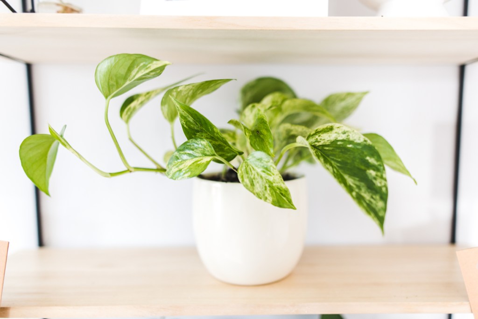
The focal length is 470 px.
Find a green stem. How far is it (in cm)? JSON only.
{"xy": [114, 137], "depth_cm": 58.8}
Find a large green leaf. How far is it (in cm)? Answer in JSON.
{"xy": [353, 166], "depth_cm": 46.8}
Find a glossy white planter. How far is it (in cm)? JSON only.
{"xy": [248, 232], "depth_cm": 59.7}
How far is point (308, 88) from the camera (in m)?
0.777
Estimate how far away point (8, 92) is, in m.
0.732
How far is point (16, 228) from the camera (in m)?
0.752
